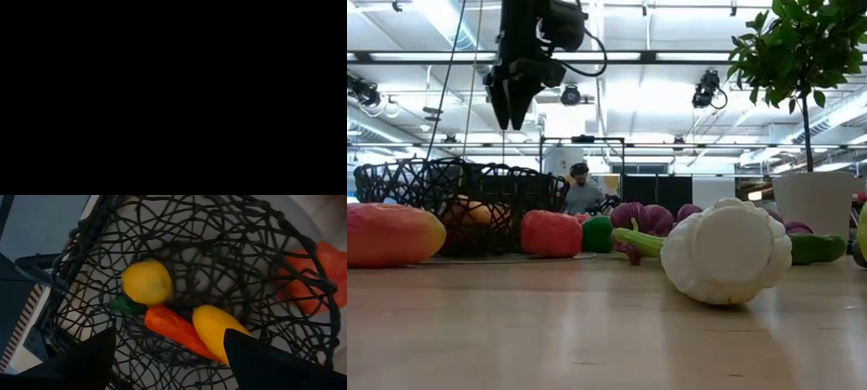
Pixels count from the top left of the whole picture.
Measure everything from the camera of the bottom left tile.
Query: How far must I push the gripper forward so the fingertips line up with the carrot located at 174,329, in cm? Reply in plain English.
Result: Only counting the approach direction, the carrot located at 174,329 is forward of the fingertip plane by 15.4 cm.
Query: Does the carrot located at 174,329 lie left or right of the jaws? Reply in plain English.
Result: To line up with the carrot located at 174,329, the gripper must shift right.
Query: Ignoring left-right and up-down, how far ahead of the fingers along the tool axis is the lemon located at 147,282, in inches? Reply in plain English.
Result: The gripper's remaining advance to be level with the lemon located at 147,282 is 5.7 in.
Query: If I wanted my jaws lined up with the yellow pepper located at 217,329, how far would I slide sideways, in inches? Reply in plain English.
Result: Measured sideways from the fingers, the position of the yellow pepper located at 217,329 is 2.6 in to the right.
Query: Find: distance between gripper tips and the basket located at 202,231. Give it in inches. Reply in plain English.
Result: From the fingertips, the distance to the basket located at 202,231 comes to 8.1 in.
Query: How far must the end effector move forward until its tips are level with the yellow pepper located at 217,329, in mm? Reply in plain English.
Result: The remaining forward travel before the fingers are even with the yellow pepper located at 217,329 is 121 mm.
